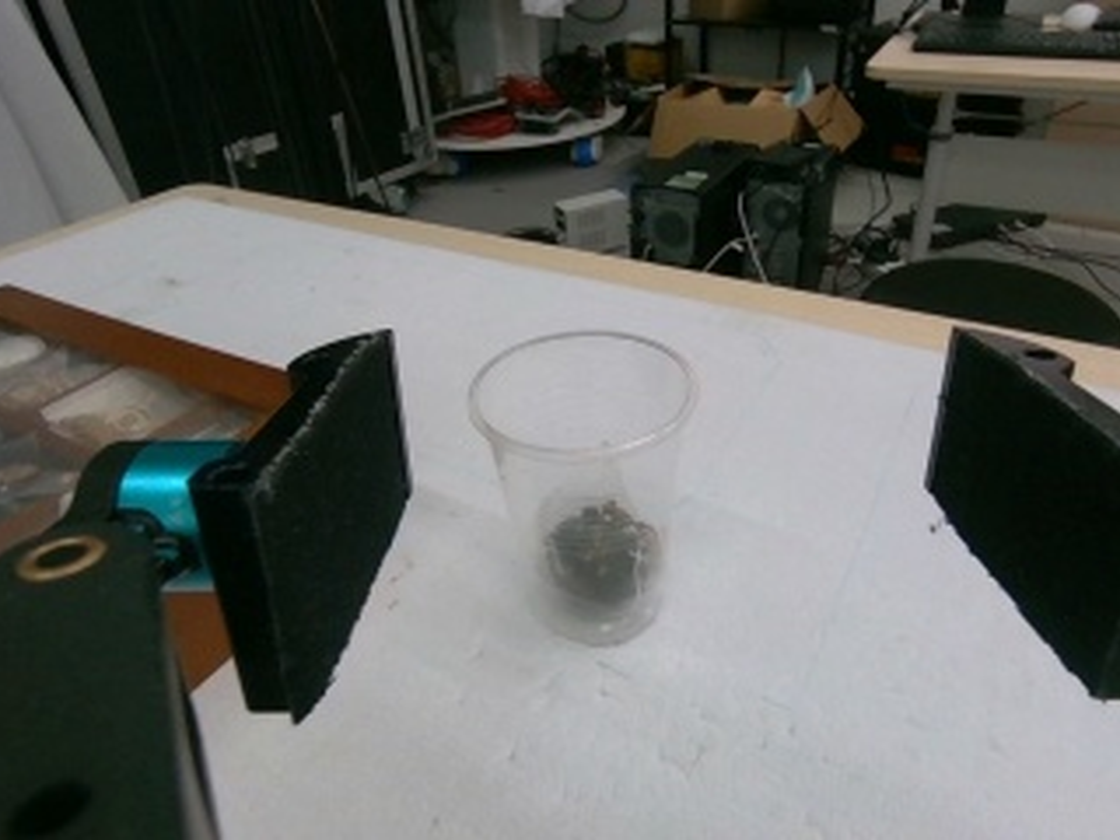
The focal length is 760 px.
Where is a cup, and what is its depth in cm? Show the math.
Location: (586, 393)
Opposite edges: (582, 334), (582, 642)
Apparent size = 642 - 334 = 308 px
Actual size ~ 10.7 cm
Depth = focal length * actual size / apparent size = 760 * 10.7 / 308 = 26.4 cm
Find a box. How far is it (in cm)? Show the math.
Location: (708, 110)
Opposite edges: (654, 118), (850, 110)
Apparent size = sqrt((850 - 654)**2 + (118 - 110)**2) = 196 px
Actual size ~ 67.8 cm
Depth = focal length * actual size / apparent size = 760 * 67.8 / 196 = 262.9 cm
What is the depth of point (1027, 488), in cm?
8.9
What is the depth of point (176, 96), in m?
1.753
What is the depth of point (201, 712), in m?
0.252
